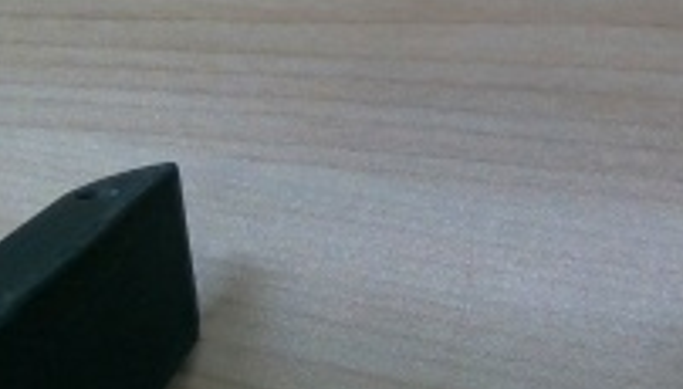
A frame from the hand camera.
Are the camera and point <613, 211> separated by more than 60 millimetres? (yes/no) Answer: Yes.
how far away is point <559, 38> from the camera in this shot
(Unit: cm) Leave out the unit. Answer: 11.3
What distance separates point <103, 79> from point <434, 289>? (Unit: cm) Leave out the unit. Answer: 6.3
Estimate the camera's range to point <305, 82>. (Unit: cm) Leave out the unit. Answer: 11.8
